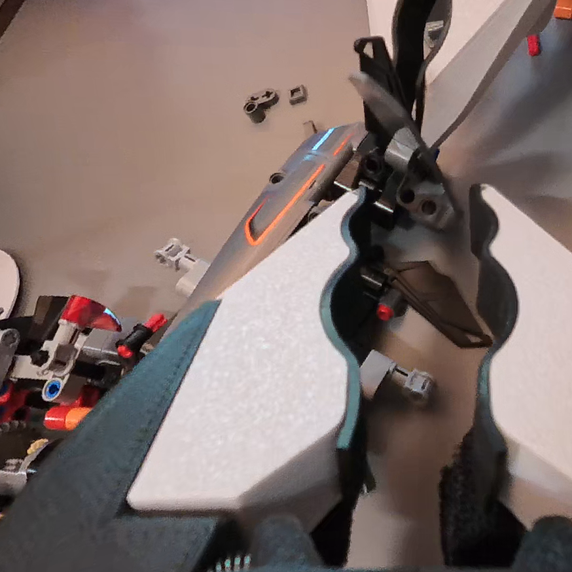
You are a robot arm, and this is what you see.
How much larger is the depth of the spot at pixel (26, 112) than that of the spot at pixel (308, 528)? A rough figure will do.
Something like 26 cm.
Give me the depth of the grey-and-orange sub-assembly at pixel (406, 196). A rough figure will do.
16 cm, roughly.
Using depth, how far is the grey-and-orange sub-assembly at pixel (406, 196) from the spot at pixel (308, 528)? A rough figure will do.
They're about 11 cm apart.
